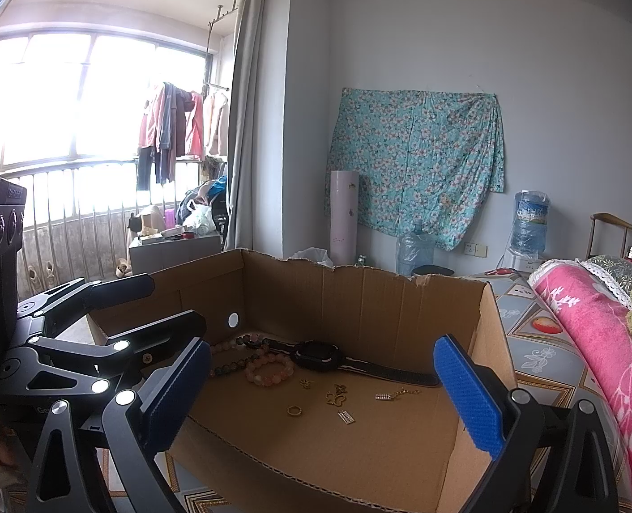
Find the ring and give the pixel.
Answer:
[295,410]

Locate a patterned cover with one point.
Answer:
(544, 358)

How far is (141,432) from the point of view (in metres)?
0.05

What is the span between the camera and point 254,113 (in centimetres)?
202.6

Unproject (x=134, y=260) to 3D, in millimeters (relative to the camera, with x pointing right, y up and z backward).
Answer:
(-852, 5, -1068)

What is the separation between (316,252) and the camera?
83.06 inches

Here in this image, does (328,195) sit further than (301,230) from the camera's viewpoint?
Yes

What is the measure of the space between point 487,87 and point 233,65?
7.551ft

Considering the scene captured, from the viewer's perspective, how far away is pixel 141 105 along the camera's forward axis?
75.37 inches

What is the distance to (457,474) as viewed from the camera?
0.10 metres

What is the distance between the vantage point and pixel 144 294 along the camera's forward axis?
0.576 feet

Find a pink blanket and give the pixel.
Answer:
[611,371]

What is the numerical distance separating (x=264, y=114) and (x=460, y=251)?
6.446ft

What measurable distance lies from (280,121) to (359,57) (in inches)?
55.35

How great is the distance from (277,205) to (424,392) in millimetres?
1843

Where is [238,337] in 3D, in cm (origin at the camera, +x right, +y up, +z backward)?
(-9.8, -10.1, -32.1)

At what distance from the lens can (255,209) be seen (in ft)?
6.74

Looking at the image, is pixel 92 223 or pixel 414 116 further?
pixel 414 116

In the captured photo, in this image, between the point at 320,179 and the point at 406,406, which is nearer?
the point at 406,406

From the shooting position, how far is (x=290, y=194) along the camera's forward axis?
2.01 metres
